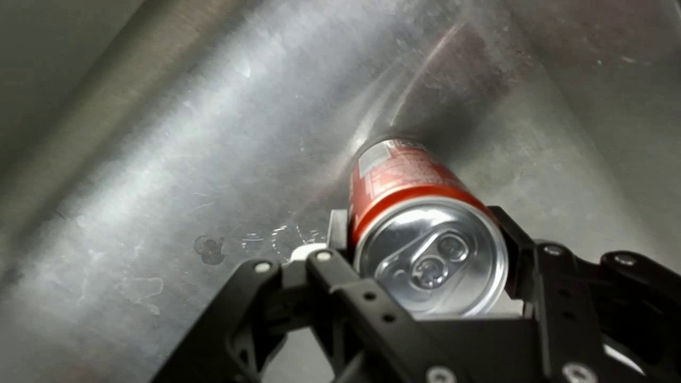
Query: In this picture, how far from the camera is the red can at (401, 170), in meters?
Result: Approximately 0.168 m.
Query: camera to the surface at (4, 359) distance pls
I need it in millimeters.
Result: Its depth is about 287 mm.
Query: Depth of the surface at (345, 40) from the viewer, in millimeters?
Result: I'd say 196 mm.
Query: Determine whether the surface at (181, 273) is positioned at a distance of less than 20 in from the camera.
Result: Yes
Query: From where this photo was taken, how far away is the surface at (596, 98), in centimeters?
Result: I'd estimate 20.1 cm.
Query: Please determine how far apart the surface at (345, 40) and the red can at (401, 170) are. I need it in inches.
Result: ~3.0 in
